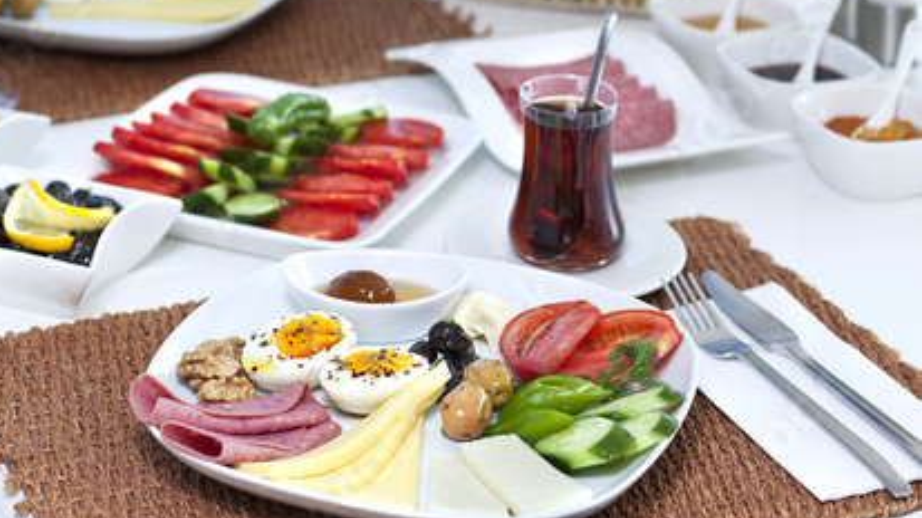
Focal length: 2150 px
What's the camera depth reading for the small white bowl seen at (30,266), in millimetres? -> 1082 mm
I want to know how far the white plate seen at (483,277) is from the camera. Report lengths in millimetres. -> 1083 mm
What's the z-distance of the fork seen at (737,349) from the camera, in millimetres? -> 1036 mm
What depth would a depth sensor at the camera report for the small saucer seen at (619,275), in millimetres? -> 1110 mm
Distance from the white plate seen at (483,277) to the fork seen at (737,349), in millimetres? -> 132 mm
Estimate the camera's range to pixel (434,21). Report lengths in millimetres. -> 1486 mm
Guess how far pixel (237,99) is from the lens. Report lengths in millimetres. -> 1291 mm
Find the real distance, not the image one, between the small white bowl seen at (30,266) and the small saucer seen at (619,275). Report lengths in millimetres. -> 301 mm
